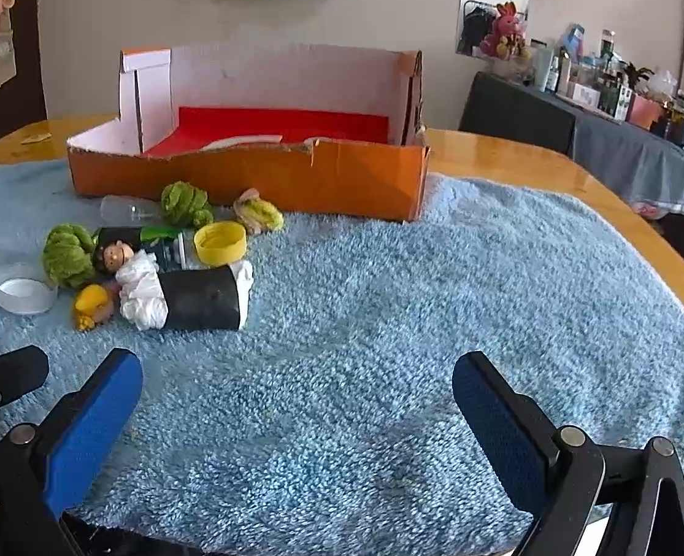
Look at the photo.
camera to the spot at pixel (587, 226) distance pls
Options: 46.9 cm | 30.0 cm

30.0 cm

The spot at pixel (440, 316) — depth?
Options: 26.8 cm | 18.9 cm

18.9 cm

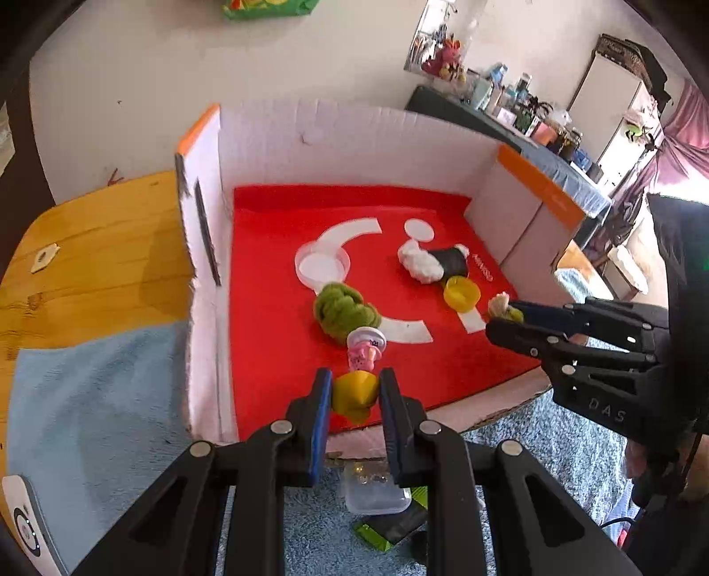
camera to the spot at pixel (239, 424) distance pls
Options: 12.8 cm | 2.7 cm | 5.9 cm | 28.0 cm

12.8 cm

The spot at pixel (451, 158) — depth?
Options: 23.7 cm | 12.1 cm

23.7 cm

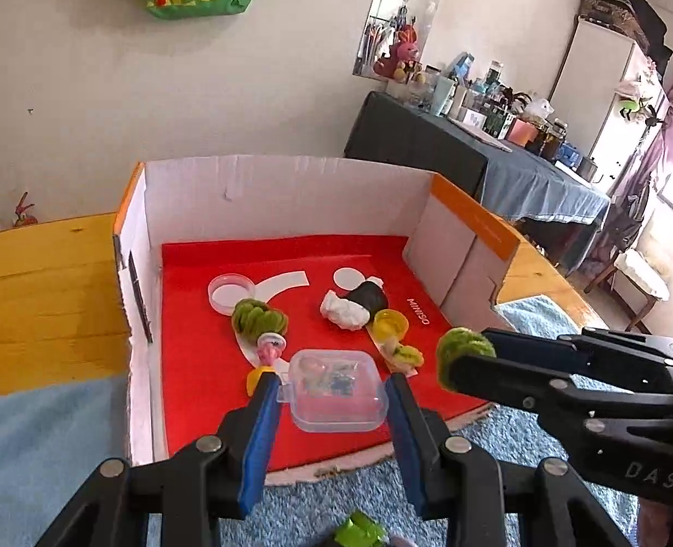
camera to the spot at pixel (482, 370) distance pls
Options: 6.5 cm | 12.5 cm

12.5 cm

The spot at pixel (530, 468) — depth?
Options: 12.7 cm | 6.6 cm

6.6 cm

